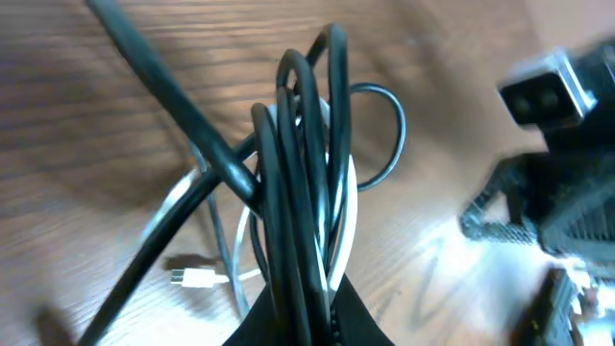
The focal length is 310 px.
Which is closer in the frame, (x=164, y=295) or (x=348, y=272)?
(x=164, y=295)

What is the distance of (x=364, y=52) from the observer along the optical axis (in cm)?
34.5

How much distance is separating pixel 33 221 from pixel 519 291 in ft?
1.886

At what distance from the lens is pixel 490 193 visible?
0.220m

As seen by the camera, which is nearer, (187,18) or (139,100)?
(139,100)

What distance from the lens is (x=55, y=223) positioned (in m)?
0.162

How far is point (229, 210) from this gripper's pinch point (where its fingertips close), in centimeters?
13.7

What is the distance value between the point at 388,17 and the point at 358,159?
20.3 centimetres

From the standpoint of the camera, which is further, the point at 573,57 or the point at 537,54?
the point at 537,54

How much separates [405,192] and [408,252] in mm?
64

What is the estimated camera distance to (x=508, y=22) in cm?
67.1

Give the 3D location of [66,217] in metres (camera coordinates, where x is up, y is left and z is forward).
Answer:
(-0.024, 0.130, 0.165)

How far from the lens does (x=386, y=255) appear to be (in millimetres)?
309

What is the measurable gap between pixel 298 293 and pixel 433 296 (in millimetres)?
332

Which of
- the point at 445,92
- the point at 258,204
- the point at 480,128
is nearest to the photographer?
the point at 258,204

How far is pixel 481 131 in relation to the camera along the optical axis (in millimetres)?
490

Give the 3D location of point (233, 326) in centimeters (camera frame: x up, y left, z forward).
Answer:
(-10.2, 5.1, 20.7)

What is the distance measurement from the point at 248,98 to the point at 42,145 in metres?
0.132

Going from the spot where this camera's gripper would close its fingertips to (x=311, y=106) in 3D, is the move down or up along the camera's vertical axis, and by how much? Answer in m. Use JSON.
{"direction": "up", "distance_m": 0.051}

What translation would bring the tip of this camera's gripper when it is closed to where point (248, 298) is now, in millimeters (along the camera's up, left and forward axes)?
(-53, 42, 121)

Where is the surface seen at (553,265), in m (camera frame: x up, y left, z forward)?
(-0.168, -0.444, 0.560)

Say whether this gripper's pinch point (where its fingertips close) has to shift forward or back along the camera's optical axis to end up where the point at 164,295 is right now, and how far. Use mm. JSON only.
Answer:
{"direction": "forward", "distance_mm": 91}

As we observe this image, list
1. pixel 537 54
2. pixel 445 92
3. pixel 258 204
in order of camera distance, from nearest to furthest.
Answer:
pixel 258 204
pixel 445 92
pixel 537 54

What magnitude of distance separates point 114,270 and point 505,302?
0.486 m

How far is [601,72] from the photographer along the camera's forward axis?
18.5 cm

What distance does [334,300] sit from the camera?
0.071 meters

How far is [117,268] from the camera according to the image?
0.574ft
